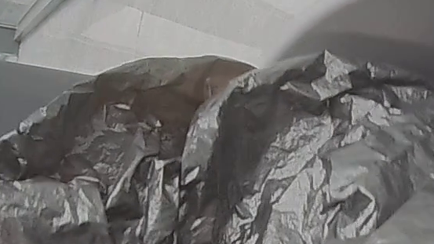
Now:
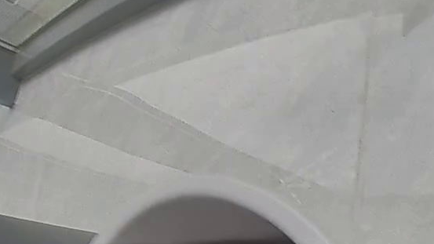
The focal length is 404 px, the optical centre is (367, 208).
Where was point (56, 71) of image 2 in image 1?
out of view
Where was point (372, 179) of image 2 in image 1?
out of view
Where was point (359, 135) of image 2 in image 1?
out of view
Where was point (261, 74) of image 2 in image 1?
out of view
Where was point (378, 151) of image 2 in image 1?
out of view
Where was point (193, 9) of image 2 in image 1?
out of view
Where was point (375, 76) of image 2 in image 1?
out of view
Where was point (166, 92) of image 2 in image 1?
out of view
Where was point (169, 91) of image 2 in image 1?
out of view
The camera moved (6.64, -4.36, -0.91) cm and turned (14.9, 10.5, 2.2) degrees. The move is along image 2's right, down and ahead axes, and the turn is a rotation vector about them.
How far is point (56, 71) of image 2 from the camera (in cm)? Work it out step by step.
Same point in image 1: out of view, so can't triangulate
Depth by eye ≈ 84.6 cm
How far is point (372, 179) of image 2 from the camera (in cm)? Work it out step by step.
Same point in image 1: out of view, so can't triangulate
Depth by eye ≈ 42.2 cm
